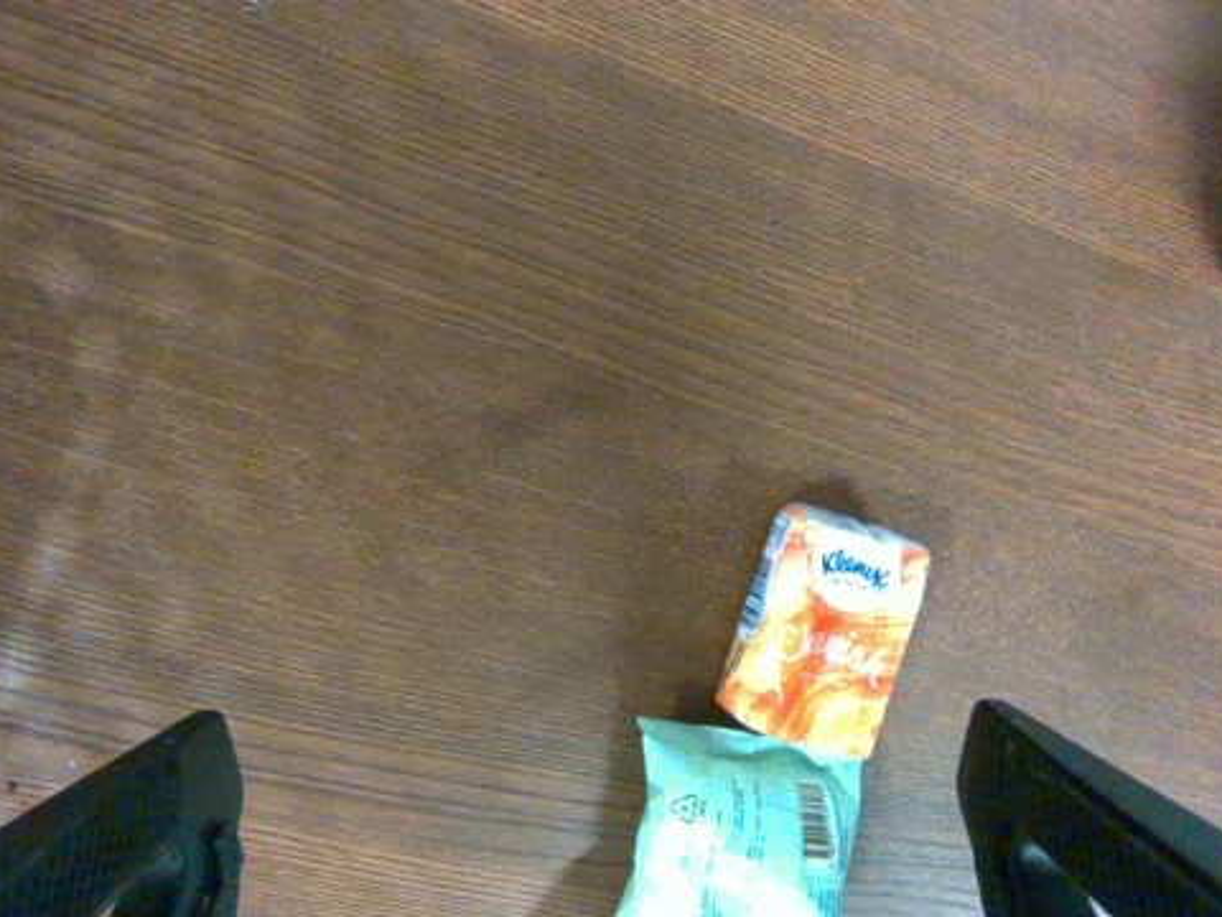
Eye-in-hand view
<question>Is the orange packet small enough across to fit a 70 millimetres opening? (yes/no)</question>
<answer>Yes</answer>
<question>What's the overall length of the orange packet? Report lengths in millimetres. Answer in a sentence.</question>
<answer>End to end, the orange packet spans about 77 millimetres.</answer>
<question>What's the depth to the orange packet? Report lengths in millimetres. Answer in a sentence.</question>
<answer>In this image, the depth of the orange packet is roughly 280 millimetres.</answer>
